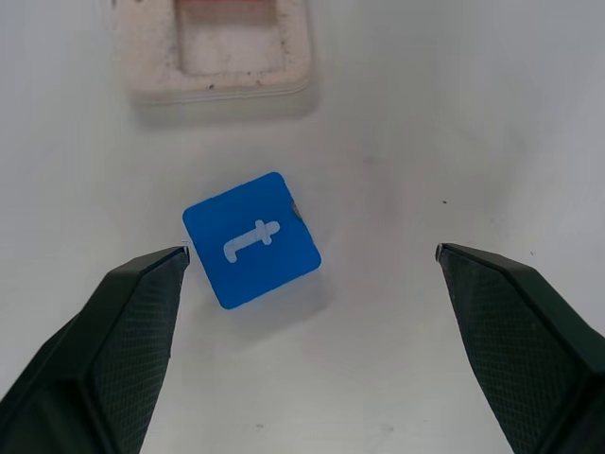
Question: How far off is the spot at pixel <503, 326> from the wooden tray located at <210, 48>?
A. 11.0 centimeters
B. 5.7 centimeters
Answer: A

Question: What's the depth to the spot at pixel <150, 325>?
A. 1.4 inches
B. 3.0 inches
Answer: B

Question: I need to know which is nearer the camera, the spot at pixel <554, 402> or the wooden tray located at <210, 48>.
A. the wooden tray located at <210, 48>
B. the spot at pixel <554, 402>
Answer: B

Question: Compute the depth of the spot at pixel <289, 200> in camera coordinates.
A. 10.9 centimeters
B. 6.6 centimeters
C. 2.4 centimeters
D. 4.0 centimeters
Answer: A

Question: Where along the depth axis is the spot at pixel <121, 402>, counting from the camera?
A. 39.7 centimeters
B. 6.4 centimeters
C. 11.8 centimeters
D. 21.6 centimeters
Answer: B

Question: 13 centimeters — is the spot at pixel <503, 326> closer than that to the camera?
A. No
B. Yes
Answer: B

